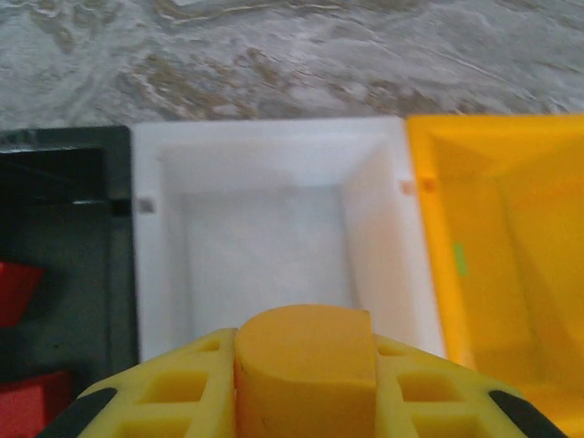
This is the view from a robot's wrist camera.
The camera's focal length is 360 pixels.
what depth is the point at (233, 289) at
approx. 21.2 cm
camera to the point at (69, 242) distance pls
approx. 20.2 cm
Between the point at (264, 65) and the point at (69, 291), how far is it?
approx. 18.7 cm
